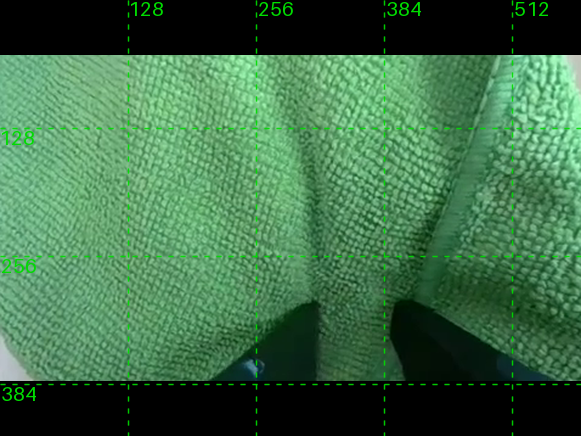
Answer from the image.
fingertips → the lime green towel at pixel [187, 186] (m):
0.061
